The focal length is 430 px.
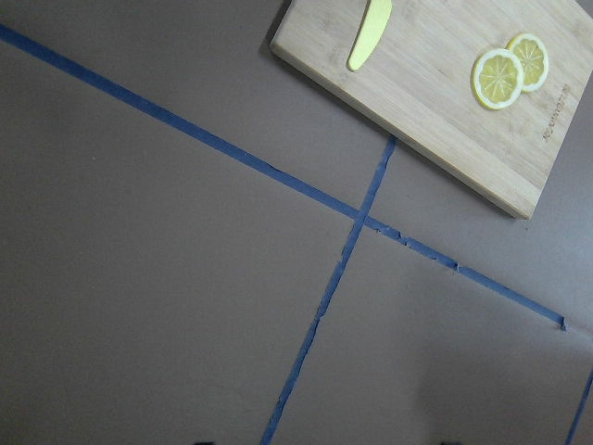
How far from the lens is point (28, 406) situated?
0.323m

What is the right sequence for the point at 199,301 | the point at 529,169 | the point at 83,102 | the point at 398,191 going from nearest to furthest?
1. the point at 83,102
2. the point at 199,301
3. the point at 398,191
4. the point at 529,169

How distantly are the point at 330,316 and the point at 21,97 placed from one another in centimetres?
30.7

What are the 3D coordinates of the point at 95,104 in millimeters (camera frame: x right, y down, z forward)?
(-151, -91, 324)

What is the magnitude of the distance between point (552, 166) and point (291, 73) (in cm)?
32.8

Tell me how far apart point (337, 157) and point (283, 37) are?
113 millimetres

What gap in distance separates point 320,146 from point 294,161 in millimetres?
29

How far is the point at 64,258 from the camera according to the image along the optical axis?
32.5 centimetres

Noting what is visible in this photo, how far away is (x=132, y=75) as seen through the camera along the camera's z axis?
1.088ft

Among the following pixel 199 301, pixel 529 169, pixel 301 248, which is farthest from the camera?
pixel 529 169

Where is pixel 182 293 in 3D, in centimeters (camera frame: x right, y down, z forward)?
(-9.5, 5.7, 35.8)

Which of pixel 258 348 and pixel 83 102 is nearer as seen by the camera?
pixel 83 102

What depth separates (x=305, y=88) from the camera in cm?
38.2

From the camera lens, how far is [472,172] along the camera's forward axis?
43.6 centimetres

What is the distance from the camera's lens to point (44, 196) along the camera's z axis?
317 mm

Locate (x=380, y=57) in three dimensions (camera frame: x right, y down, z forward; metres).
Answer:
(0.075, -0.151, 0.390)

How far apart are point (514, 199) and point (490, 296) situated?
0.356 feet

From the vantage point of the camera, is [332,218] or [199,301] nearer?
[199,301]

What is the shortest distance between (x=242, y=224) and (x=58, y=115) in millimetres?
161

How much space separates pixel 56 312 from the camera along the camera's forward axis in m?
0.326

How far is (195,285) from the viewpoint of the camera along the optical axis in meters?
0.361

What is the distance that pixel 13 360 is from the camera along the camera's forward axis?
0.318 m

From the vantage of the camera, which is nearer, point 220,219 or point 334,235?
point 220,219
